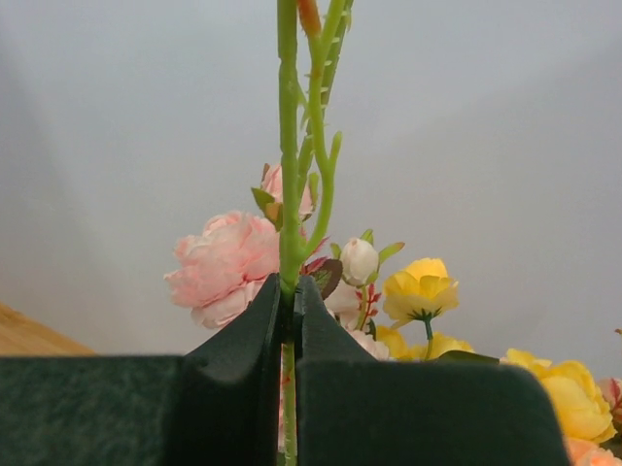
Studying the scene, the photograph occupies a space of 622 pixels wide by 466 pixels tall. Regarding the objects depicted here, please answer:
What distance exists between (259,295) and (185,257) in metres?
0.11

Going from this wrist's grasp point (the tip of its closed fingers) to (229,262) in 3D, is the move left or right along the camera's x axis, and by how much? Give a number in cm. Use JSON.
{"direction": "left", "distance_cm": 3.5}

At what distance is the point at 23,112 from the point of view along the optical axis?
53.6cm

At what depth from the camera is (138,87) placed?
0.48m

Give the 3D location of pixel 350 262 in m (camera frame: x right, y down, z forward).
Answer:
(0.023, 0.017, 0.247)

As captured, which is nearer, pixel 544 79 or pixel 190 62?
pixel 544 79

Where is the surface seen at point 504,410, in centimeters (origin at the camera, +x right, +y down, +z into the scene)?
(1.4, 1.3, 3.1)

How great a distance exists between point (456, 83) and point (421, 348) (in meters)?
0.24

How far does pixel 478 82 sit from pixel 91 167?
18.43 inches

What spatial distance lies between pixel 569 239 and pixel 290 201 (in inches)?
15.29

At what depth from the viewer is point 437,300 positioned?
0.878ft

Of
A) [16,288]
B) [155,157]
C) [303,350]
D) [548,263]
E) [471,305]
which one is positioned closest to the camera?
[303,350]

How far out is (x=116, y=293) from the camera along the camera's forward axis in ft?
2.02

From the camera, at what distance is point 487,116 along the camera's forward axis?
1.256 ft

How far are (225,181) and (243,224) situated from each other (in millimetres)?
285

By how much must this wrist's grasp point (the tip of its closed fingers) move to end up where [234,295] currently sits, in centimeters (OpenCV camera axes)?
(-3.3, 1.3, 6.4)

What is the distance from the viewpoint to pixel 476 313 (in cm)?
46.3

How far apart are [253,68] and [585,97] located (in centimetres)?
31.0

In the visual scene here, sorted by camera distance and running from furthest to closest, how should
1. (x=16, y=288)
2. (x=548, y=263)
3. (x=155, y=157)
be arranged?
(x=16, y=288)
(x=155, y=157)
(x=548, y=263)

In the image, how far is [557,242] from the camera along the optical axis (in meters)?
0.41

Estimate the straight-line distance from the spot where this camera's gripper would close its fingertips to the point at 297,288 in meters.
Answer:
0.02

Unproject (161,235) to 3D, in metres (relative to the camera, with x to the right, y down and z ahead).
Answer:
(-0.196, 0.003, 0.549)

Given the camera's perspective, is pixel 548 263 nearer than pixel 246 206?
Yes

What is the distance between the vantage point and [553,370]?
9.16 inches

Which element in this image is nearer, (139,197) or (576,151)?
(576,151)

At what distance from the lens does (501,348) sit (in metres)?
0.47

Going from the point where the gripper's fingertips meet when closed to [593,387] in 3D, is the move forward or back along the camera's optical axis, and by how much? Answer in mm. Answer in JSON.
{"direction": "forward", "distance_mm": 86}
